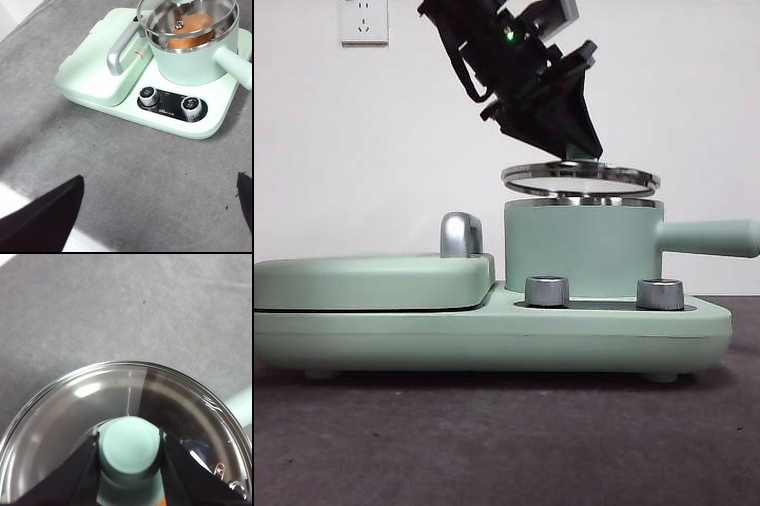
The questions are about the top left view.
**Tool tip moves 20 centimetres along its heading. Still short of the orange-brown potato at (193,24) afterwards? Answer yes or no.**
yes

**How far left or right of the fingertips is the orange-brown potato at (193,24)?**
0.054 metres right

